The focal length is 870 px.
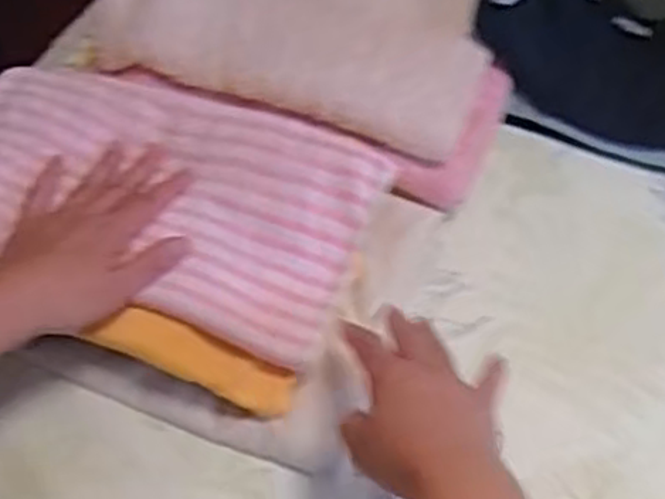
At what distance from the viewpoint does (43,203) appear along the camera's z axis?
1.962 ft

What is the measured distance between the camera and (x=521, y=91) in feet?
2.482

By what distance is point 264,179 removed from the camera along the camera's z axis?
61.1cm

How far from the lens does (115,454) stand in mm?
574

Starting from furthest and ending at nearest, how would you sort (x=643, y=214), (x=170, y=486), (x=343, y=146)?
(x=643, y=214) → (x=343, y=146) → (x=170, y=486)

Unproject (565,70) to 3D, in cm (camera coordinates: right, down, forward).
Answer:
(19.3, -14.7, 76.7)

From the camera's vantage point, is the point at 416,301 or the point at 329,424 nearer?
the point at 329,424

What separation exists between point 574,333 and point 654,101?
23.0 cm

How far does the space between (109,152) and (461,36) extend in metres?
0.308

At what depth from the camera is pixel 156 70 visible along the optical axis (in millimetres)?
724

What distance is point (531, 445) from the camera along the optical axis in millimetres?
593

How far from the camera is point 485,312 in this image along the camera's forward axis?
65.8 centimetres

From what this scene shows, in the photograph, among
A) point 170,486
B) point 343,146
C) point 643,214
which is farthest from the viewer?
point 643,214

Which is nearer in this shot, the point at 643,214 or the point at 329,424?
the point at 329,424

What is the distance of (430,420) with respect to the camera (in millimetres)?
434

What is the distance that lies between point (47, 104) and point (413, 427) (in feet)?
1.298

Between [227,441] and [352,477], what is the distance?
8.8cm

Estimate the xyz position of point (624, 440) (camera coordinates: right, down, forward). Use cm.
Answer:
(20.1, 13.2, 60.2)

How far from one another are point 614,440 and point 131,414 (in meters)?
0.334

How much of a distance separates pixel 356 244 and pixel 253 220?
0.072 metres

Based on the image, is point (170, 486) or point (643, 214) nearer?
point (170, 486)

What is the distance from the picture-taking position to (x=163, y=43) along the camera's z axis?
0.736 metres

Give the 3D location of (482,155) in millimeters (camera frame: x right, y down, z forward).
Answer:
(119, -73, 719)
